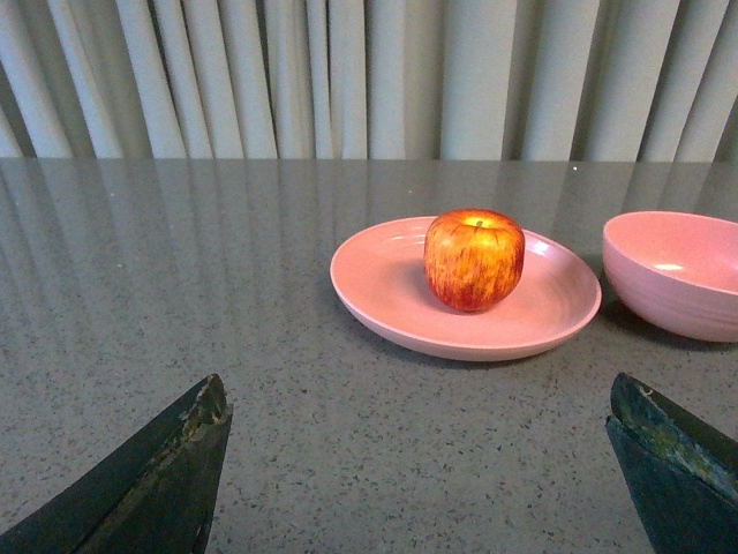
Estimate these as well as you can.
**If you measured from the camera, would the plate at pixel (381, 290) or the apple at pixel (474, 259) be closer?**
The apple.

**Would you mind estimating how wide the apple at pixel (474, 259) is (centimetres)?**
Approximately 6 centimetres.

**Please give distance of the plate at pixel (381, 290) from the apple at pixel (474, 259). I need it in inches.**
Approximately 3 inches.

